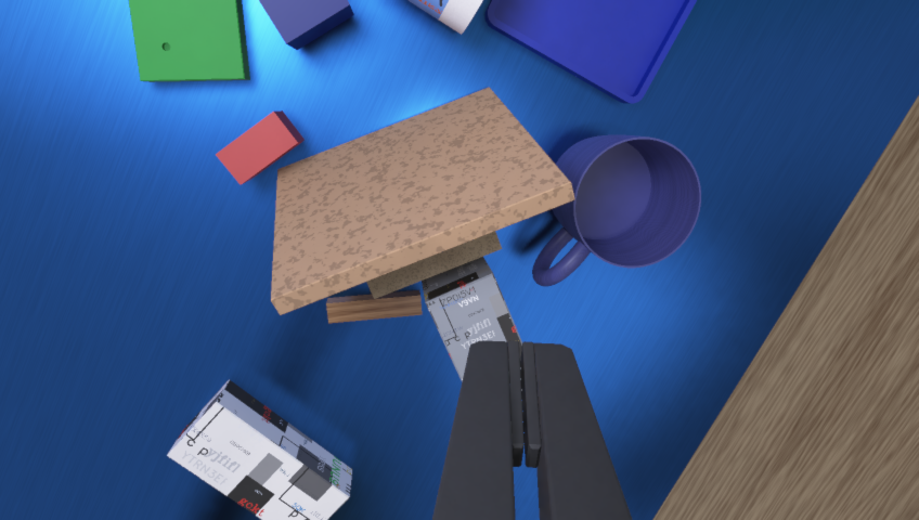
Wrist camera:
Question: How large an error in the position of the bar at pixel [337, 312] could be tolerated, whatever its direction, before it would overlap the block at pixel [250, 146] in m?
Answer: 0.089

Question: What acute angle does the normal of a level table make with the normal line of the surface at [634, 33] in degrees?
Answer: 0

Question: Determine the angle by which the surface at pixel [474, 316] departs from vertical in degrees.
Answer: 90

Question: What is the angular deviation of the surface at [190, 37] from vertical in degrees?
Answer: 90

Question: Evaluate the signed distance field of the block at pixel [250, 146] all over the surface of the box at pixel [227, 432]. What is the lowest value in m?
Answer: 0.135

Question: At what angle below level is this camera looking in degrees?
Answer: 74

